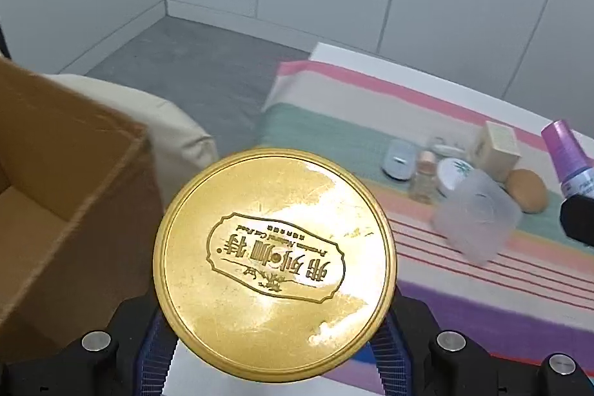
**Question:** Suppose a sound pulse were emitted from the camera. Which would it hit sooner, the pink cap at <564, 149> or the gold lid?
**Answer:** The gold lid.

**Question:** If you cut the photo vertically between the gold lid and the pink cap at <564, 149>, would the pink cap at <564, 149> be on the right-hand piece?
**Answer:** Yes.

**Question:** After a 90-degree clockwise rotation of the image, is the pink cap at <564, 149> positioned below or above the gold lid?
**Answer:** Below.

